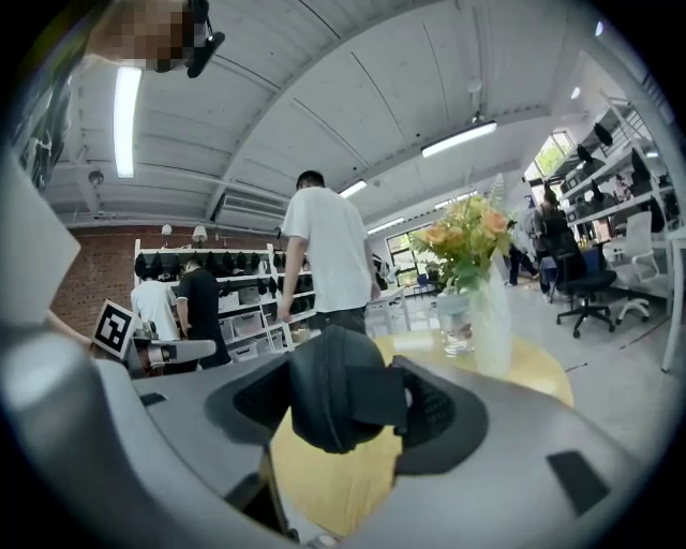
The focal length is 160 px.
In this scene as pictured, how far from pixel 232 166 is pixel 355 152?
1.850 m

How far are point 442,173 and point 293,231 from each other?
4.101 m

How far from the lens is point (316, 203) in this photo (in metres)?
0.823

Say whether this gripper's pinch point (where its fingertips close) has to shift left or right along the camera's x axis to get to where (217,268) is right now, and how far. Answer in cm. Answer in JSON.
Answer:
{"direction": "left", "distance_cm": 187.4}

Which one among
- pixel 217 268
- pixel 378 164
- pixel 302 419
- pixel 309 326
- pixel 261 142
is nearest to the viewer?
pixel 302 419

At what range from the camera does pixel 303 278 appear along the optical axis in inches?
130.57

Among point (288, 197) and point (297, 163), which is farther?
point (288, 197)

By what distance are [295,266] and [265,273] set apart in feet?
7.340

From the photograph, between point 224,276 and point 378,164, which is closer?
point 224,276

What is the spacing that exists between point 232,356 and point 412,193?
17.104ft

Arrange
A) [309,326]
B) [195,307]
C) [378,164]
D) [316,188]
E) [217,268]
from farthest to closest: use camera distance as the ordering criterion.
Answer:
[309,326] > [378,164] > [217,268] > [195,307] > [316,188]

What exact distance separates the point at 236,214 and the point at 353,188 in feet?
7.198

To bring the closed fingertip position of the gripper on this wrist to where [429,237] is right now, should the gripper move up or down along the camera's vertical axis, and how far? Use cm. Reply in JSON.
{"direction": "up", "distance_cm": 11.0}

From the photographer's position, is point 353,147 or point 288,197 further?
point 288,197

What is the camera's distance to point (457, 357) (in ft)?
1.089

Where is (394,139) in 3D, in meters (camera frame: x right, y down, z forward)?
(0.796, -2.150, 2.059)

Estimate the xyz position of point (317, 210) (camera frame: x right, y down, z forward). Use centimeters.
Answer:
(-14.5, -34.4, 82.0)

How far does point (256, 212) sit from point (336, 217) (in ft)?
8.531

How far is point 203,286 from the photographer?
1.339 meters

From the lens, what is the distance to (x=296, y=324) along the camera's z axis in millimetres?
3200

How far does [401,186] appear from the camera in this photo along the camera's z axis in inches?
137.87

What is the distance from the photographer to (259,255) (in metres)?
2.664

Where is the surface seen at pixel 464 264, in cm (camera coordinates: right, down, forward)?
(18.0, -1.6, 20.9)

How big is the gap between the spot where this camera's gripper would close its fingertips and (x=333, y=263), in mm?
717

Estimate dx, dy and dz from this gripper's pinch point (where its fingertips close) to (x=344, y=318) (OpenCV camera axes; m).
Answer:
(0.005, 0.171, 0.693)

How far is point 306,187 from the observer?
40.12 inches

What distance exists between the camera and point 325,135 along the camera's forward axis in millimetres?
1811
